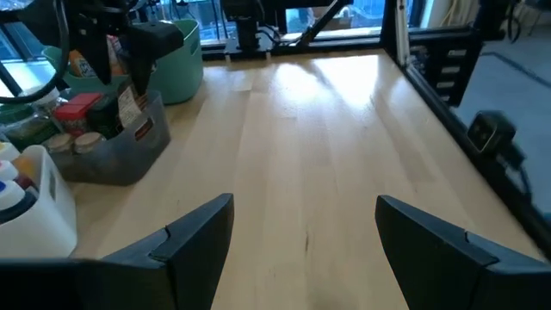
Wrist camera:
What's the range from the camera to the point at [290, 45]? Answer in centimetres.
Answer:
72.5 cm or so.
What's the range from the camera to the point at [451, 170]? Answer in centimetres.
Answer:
37.0 cm or so.
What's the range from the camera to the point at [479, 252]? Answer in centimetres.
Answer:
6.2 cm or so.
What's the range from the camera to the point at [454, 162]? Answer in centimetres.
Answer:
38.3 cm or so.
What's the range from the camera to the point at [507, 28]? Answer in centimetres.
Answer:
68.9 cm or so.
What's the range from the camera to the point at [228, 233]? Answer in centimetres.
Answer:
10.0 cm or so.
